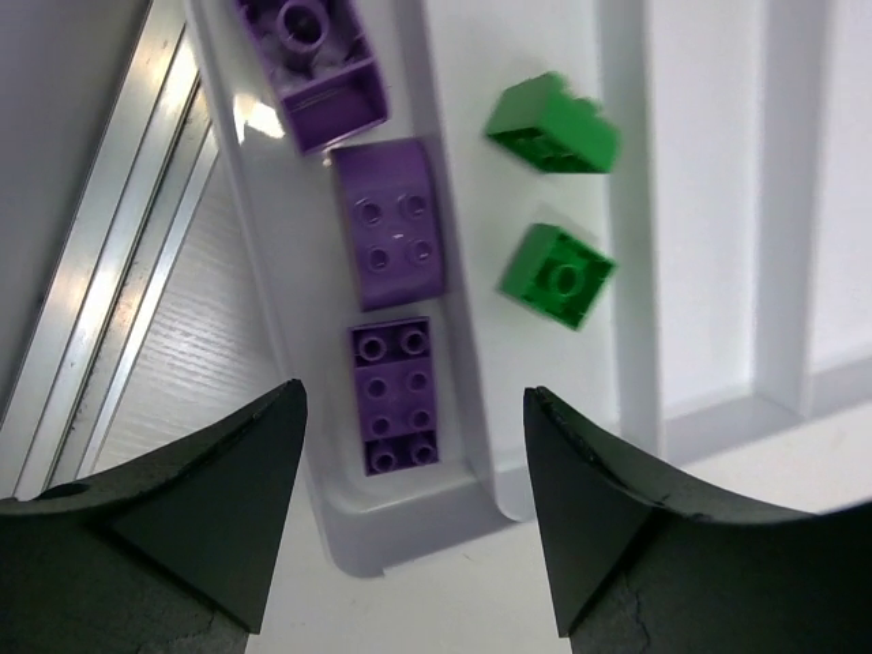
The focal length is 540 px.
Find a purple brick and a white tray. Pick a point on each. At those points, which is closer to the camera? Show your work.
Purple brick: at (383, 177), depth: about 18.5 cm
White tray: at (728, 334), depth: about 26.6 cm
Depths: 18.5 < 26.6
Closer to the camera: purple brick
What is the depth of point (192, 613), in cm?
8.3
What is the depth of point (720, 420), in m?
0.263
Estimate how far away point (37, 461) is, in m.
0.200
